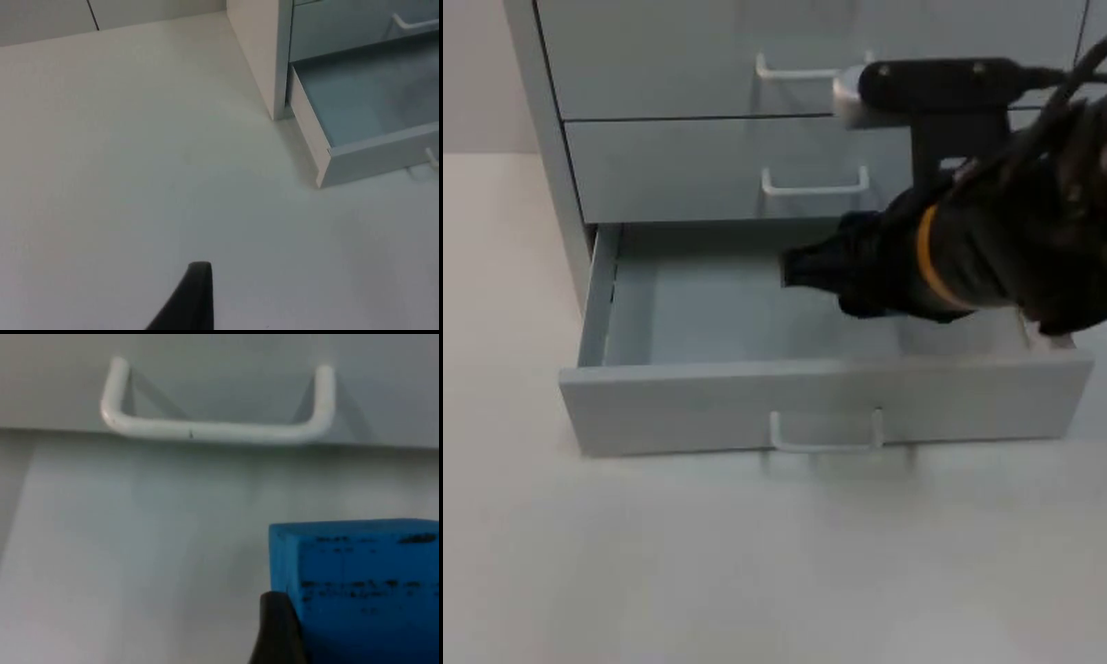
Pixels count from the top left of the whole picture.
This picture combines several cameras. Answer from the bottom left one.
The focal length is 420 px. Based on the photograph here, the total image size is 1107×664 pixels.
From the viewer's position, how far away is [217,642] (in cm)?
20.9

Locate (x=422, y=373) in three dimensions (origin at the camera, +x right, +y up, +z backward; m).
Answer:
(0.063, 0.039, -0.133)

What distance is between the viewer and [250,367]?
137 millimetres

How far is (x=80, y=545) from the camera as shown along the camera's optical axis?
0.232 metres

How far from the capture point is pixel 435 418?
0.490 feet

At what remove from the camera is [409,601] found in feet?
0.317

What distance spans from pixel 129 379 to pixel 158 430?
3.4cm

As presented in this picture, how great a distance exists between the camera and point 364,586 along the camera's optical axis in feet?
0.318

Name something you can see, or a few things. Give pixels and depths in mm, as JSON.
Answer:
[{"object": "drawer floor", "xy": [136, 547], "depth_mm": 229}, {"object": "blue block", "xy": [356, 588], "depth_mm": 97}]

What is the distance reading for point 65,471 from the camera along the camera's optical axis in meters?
0.246

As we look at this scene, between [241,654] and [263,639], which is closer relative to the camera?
[263,639]

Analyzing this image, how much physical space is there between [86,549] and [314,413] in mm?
155

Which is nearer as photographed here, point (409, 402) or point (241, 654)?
point (409, 402)

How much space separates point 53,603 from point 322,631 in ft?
0.554

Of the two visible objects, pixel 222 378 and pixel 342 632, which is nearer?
pixel 342 632

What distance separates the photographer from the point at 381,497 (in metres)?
0.226

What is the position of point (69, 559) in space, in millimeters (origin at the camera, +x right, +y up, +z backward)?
(-82, -33, -229)

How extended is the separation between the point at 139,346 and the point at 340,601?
0.096m
